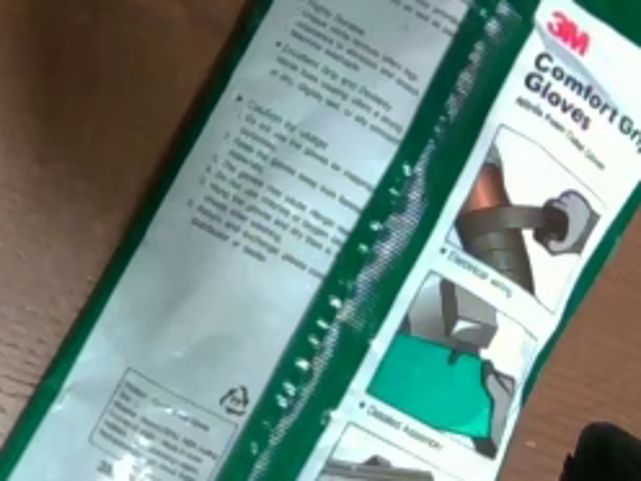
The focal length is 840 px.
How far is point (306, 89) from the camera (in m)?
0.232
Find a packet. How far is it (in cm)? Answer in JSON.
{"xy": [507, 3], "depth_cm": 24.4}
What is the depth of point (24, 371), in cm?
23.3
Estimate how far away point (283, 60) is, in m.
0.233
